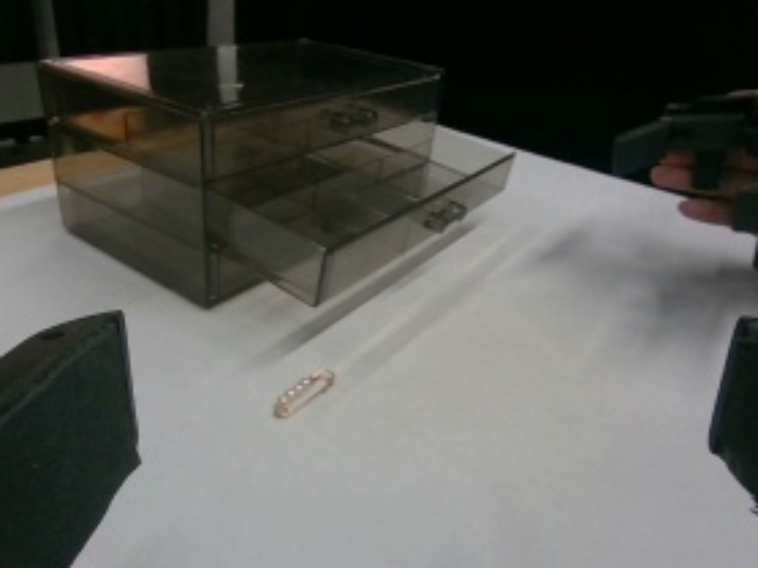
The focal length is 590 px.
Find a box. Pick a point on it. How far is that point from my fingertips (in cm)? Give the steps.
Where the fingertips would meet: pixel (420, 346), depth ~ 11.2 cm
Box: pixel (240, 137), depth ~ 29.1 cm
Ahead = object depth - fingertip depth = 29.1 - 11.2 = 17.9 cm
Right of the fingertips ~ -7.2 cm
Down from the fingertips ~ -9.3 cm
Total distance = sqrt(ahead**2 + right**2 + down**2) = sqrt(17.9**2 + (-7.2)**2 + (-9.3)**2) = 21.4 cm
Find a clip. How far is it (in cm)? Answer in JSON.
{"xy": [302, 392], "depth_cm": 27.2}
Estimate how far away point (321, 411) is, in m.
0.264
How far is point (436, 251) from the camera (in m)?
0.414
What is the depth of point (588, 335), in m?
0.346
